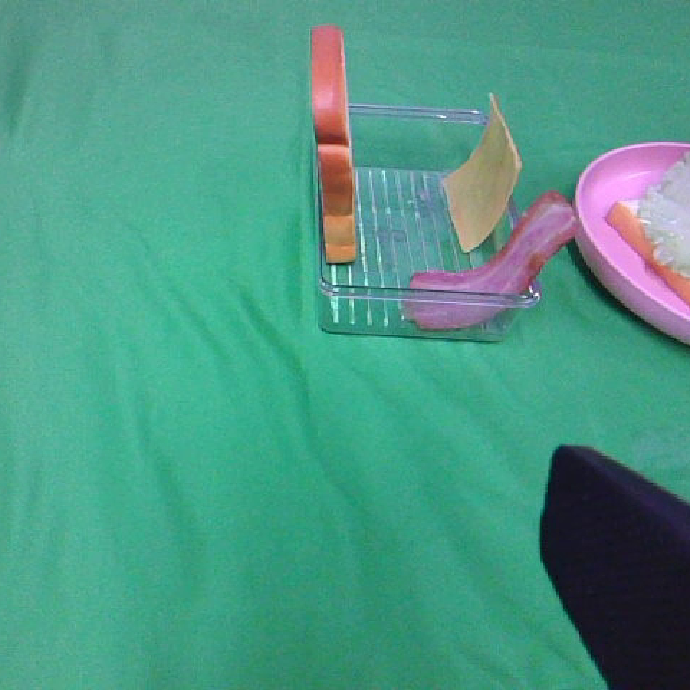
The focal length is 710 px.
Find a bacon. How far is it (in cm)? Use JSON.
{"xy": [549, 223], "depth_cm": 42.8}
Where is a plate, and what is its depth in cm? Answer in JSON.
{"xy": [620, 176], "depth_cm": 55.9}
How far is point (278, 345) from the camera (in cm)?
45.5
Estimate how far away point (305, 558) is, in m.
0.37
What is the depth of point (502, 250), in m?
0.47
